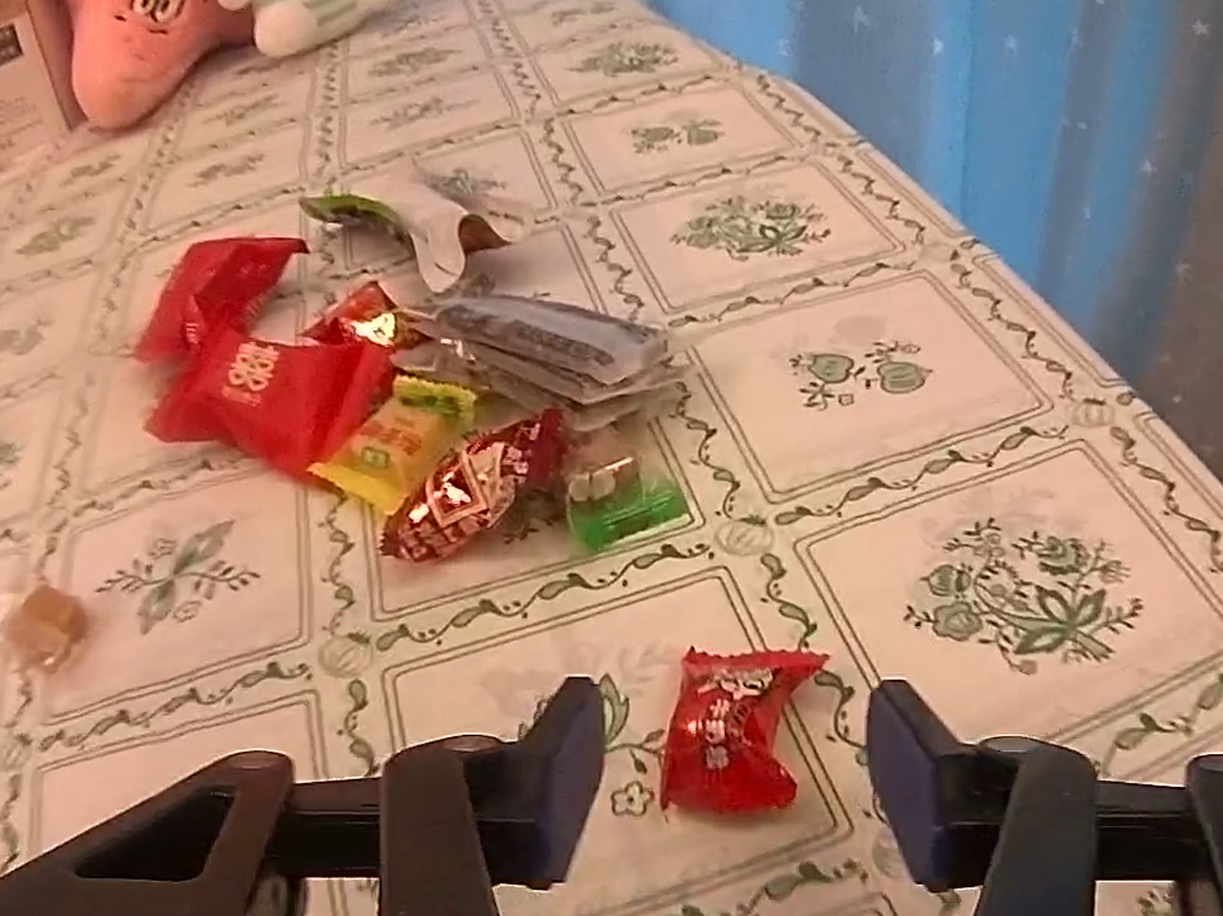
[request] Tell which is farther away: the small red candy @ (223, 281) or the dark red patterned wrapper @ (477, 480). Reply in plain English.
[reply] Seen from the camera, of the small red candy @ (223, 281) and the dark red patterned wrapper @ (477, 480) the further one is the small red candy.
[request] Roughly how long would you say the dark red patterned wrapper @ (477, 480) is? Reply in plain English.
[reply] The overall length of the dark red patterned wrapper @ (477, 480) works out to 2 in.
